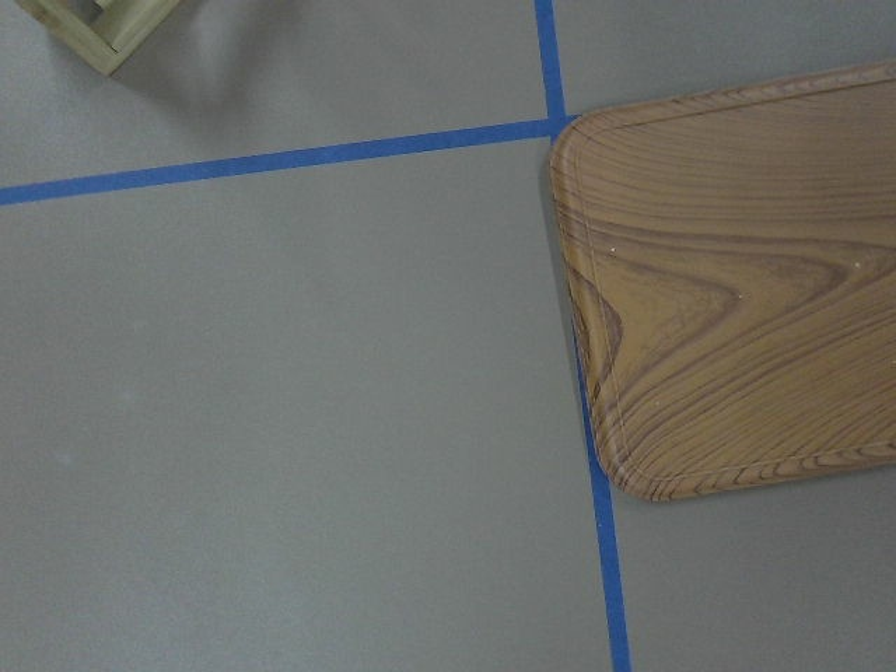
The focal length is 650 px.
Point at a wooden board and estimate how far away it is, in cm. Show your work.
Pixel: (744, 279)
Edge pixels: (718, 93), (780, 481)
Size in pixels = sqrt((780 - 718)^2 + (481 - 93)^2) = 393 px
Actual size ≈ 21.0 cm
Depth = focal length * actual size / size in pixels = 650 * 21.0 / 393 = 34.7 cm
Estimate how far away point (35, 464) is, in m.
0.37
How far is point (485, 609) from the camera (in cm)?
36.0
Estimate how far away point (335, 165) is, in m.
0.37
